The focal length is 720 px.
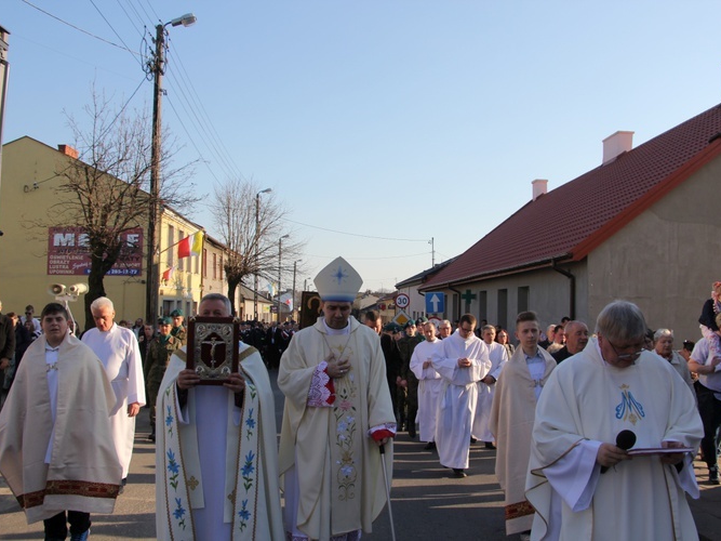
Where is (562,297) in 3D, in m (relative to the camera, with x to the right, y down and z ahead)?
(5.21, 0.68, 18.64)

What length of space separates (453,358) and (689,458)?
257 inches

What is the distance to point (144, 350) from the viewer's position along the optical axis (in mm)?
16441

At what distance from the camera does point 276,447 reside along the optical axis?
4973 millimetres

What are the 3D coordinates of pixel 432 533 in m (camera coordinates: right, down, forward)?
(0.66, 2.40, 6.59)

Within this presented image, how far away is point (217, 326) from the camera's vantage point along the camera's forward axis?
463cm

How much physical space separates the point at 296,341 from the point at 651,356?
2754 mm

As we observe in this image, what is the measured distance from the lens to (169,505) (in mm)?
4544

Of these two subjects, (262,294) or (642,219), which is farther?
(262,294)

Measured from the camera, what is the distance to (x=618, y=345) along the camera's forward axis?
11.7ft

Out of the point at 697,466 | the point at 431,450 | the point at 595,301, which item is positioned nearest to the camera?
the point at 697,466

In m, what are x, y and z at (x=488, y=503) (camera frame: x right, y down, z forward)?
(1.39, 2.53, 7.86)

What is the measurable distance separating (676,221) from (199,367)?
50.9 ft

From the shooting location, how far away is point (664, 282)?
682 inches

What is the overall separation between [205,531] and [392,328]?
10.1 metres

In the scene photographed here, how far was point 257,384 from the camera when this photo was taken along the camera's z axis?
191 inches

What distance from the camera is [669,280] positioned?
17.3 metres

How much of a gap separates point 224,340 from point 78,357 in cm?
146

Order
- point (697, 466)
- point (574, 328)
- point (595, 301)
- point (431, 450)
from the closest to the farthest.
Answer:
1. point (574, 328)
2. point (697, 466)
3. point (431, 450)
4. point (595, 301)

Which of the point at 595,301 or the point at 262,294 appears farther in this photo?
the point at 262,294

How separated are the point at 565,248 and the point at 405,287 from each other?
34.4 meters

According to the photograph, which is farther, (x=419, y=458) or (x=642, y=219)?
(x=642, y=219)

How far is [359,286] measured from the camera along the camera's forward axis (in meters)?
5.83
